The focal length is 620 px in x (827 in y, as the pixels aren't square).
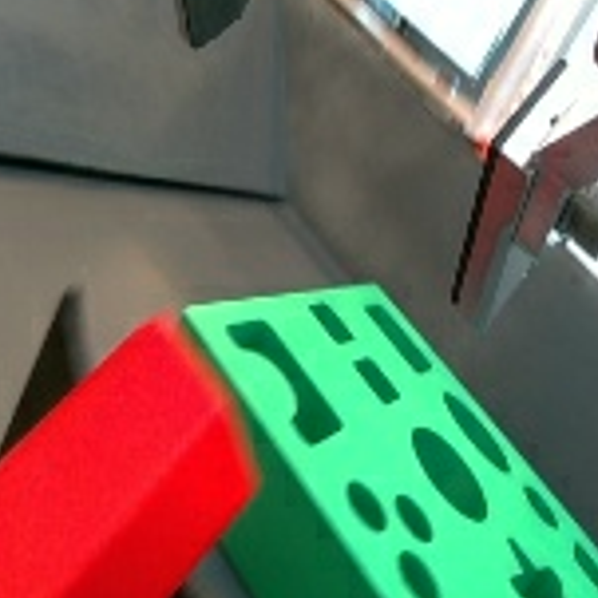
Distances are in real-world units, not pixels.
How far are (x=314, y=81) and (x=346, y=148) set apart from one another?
68mm

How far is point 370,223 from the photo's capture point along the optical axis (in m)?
0.604

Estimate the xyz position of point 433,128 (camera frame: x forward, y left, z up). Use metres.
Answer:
(0.590, -0.130, 0.124)

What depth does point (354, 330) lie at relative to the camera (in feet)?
1.301

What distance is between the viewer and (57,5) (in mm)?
403

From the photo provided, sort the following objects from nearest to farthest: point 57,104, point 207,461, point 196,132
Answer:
point 207,461 < point 57,104 < point 196,132

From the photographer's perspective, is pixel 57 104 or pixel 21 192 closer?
pixel 21 192

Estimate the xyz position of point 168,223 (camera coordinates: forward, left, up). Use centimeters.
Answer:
(45.1, 9.5, 4.2)

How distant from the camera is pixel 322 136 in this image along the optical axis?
62.9cm

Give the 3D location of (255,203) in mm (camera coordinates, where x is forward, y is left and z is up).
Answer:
(585, 41, 68)

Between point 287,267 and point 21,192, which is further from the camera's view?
point 287,267

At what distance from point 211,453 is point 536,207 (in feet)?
0.290

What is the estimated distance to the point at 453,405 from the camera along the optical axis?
43.1 centimetres

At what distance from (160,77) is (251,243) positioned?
125mm

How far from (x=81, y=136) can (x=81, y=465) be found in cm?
30.5

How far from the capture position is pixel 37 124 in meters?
0.383

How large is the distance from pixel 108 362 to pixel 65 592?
0.137 feet

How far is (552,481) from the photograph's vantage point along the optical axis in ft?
1.723

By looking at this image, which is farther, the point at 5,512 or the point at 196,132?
the point at 196,132

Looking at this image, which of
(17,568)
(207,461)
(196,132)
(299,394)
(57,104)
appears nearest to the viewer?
(17,568)

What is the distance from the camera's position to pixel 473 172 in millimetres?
572

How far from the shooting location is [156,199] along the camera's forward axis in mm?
465

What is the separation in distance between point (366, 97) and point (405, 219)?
0.343 ft
